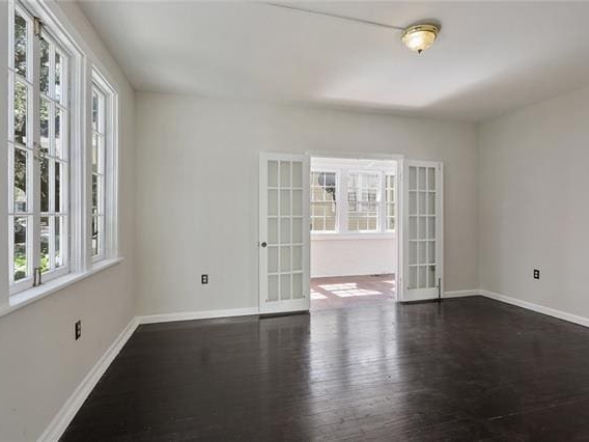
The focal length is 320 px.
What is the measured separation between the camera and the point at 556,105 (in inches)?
149

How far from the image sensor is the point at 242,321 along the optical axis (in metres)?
3.88

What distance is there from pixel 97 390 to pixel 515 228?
502cm

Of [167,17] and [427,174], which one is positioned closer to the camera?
[167,17]

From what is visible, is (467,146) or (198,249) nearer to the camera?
(198,249)

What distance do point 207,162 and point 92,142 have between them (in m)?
1.47

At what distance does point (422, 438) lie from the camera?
1799mm

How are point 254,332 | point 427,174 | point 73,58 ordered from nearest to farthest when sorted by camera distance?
point 73,58 < point 254,332 < point 427,174

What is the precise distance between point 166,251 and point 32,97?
7.68 ft

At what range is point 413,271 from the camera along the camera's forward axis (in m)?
4.68

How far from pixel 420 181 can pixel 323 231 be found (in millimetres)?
2596

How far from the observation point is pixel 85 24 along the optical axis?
2.38m

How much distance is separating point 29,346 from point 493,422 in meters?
2.61

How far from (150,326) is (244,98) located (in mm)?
2907

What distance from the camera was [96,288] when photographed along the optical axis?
2.58 meters

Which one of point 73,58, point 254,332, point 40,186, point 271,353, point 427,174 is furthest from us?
point 427,174

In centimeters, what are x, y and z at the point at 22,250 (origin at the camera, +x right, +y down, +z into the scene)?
(-145, 16, 180)

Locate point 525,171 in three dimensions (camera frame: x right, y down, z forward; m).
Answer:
(3.11, -0.66, 4.20)

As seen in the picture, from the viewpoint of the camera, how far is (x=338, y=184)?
695 cm

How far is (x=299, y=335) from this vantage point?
3.41 meters

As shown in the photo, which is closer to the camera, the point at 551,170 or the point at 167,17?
the point at 167,17

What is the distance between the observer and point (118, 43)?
2763 millimetres

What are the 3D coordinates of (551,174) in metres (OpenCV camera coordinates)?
(3.20, -0.57, 3.87)
